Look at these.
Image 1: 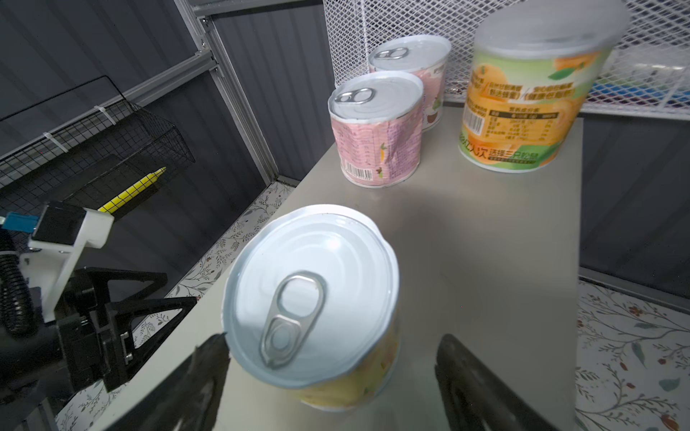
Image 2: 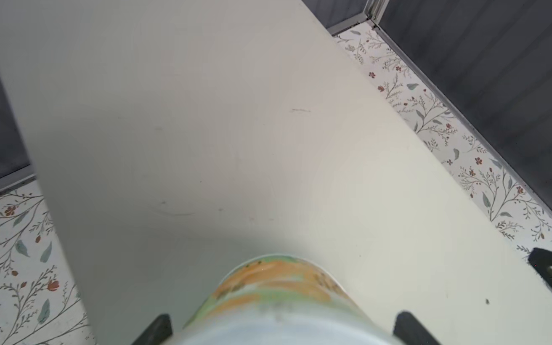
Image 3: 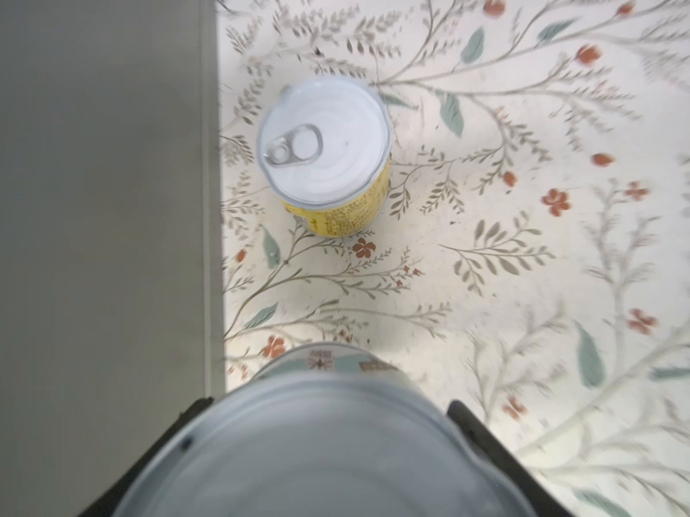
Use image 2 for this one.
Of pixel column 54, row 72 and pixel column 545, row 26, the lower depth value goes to pixel column 54, row 72.
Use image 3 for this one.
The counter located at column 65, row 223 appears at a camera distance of 10.9 cm.
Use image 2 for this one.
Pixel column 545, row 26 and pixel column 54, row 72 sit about 71.7 cm from each other.
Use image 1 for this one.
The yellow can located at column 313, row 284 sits 10.0 cm from the camera.
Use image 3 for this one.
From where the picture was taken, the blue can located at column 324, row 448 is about 6.1 cm away.
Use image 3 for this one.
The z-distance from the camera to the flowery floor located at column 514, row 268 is 19.3 cm.
